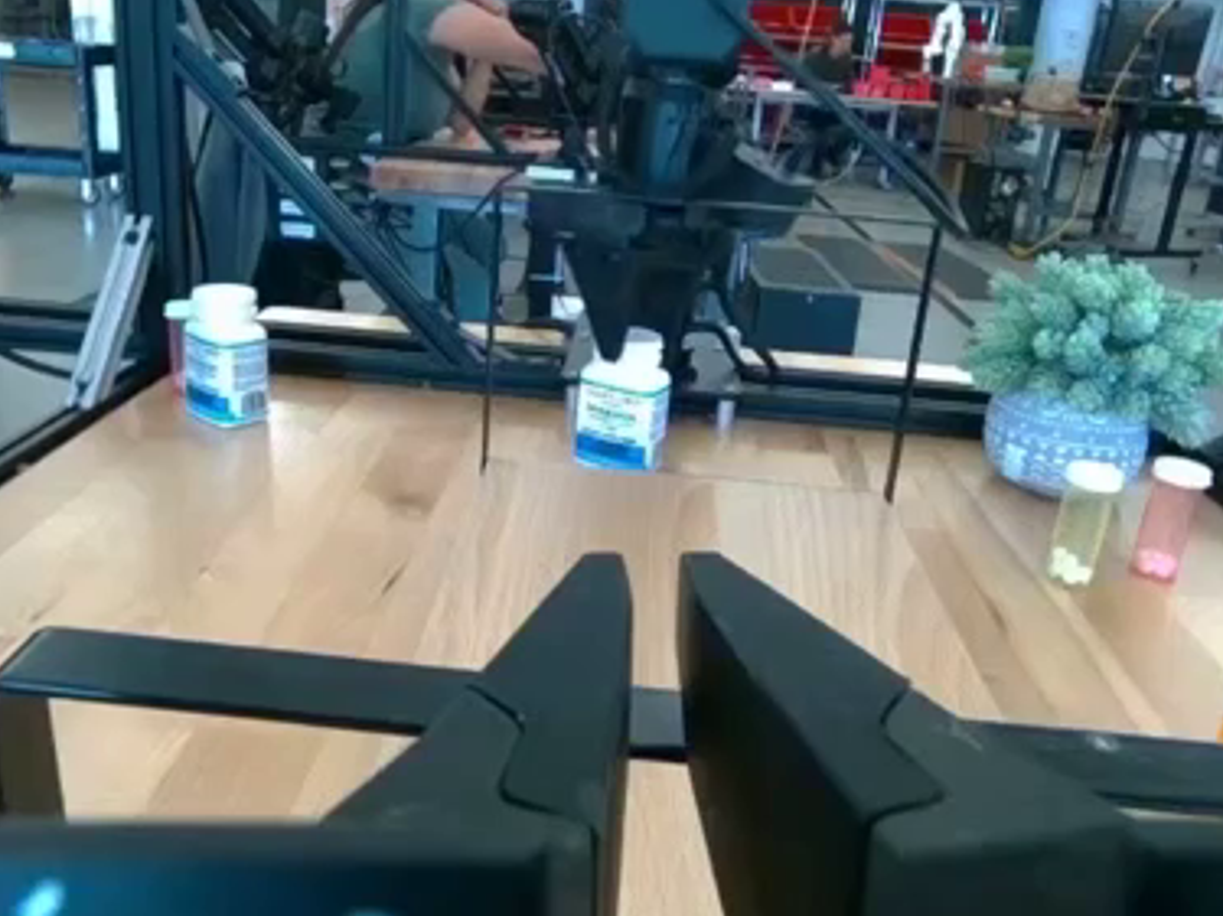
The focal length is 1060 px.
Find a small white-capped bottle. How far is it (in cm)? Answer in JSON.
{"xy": [624, 389], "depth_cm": 63.4}
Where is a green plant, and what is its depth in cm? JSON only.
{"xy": [1097, 340], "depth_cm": 59.9}
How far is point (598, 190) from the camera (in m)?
0.536
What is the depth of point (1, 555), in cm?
49.8
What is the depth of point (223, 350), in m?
0.664
